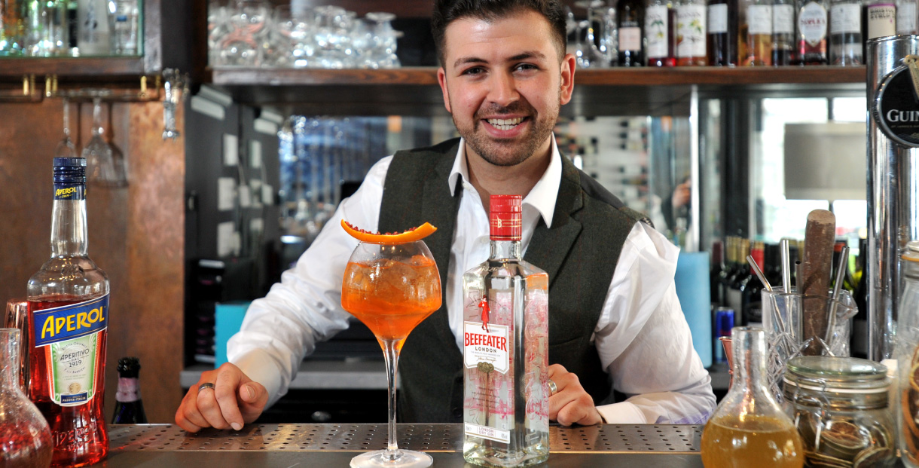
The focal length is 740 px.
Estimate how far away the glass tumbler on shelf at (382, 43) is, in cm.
217.6
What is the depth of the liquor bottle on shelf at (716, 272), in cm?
233.4
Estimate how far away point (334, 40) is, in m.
2.143
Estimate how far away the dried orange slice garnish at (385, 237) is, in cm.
73.9
